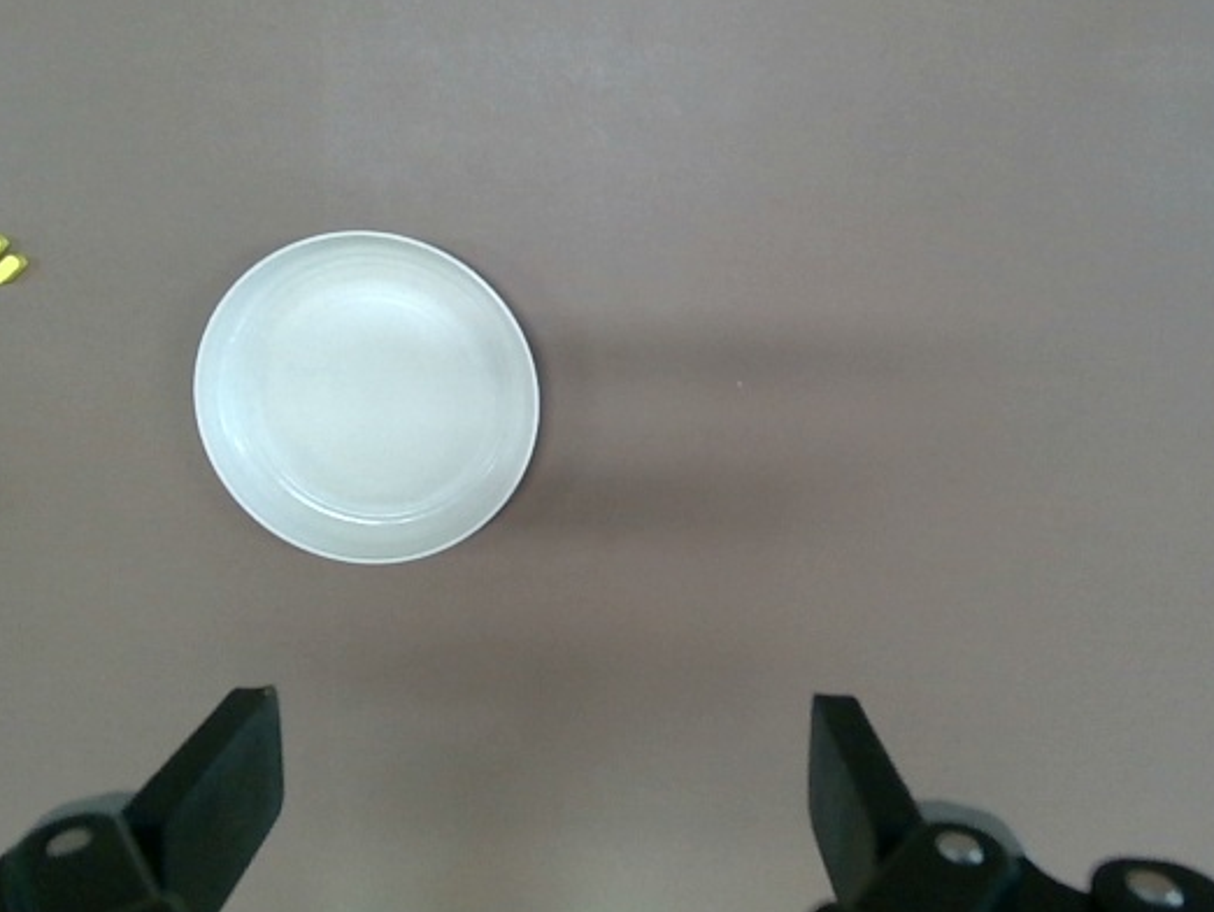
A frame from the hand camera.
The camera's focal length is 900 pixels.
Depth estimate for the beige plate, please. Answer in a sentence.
I'd say 541 millimeters.

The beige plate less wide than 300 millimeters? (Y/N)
Y.

